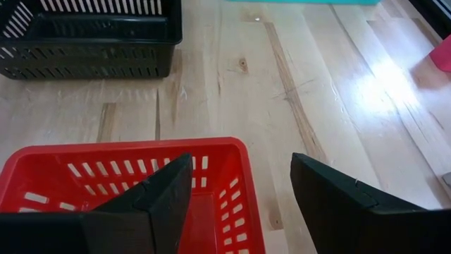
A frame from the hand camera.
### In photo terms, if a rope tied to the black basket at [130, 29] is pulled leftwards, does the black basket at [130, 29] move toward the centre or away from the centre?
away from the centre

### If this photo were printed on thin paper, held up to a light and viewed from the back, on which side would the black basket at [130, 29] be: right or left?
right

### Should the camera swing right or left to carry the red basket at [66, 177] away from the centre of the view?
right

